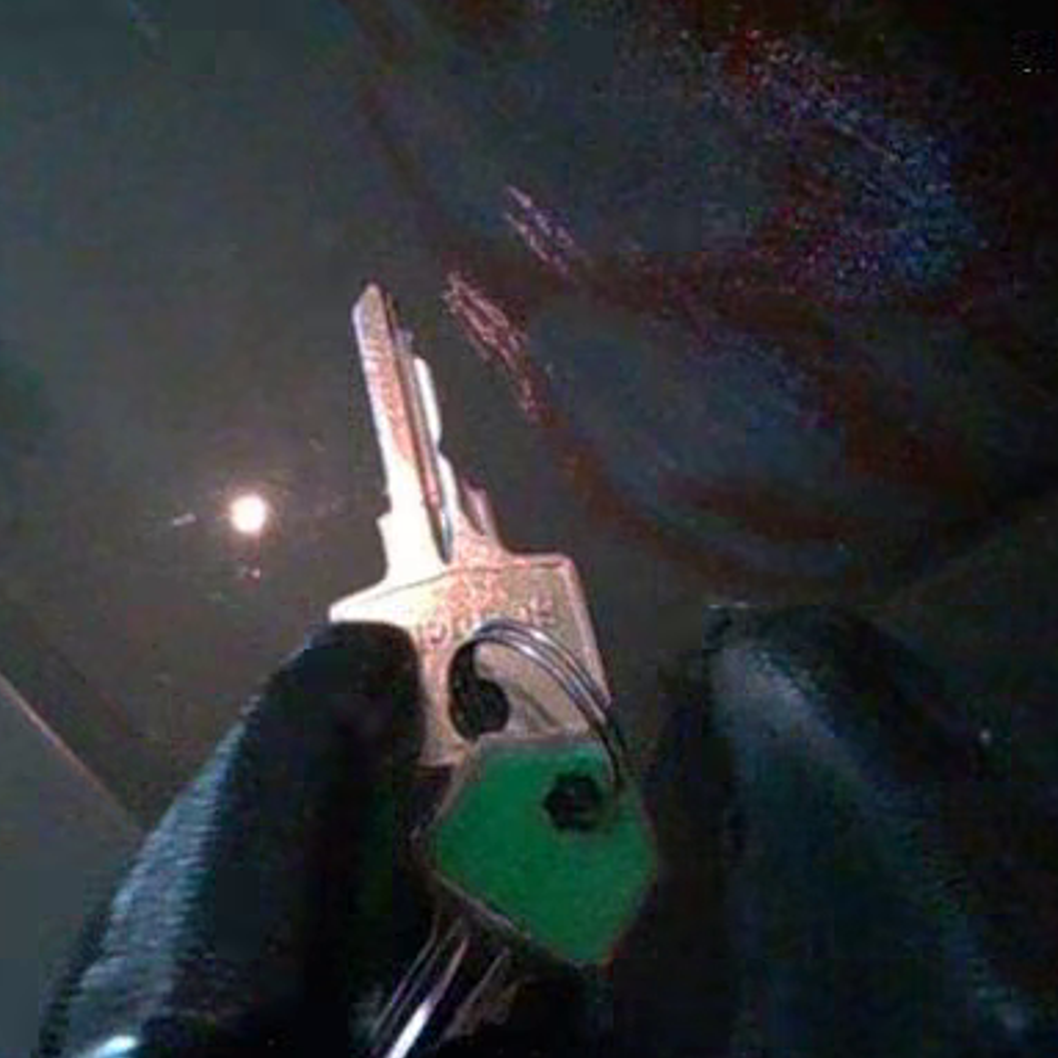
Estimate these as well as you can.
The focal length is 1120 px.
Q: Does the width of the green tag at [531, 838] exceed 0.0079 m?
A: Yep
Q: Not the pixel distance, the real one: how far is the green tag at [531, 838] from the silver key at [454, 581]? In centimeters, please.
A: Around 2.6 cm.
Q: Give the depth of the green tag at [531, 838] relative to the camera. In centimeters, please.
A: Maybe 9.8 cm.
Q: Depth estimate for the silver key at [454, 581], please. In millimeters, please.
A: 110 mm.
